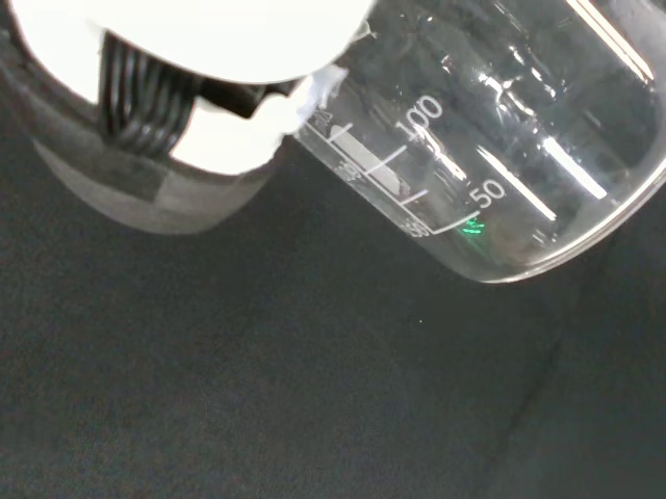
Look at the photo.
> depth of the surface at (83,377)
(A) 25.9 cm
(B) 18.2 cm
A
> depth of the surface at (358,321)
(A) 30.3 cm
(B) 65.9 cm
A
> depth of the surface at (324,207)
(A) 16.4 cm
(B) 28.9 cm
B
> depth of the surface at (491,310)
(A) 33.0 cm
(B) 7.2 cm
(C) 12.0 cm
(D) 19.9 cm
A
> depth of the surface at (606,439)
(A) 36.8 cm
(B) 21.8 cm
A
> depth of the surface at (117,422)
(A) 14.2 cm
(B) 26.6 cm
B
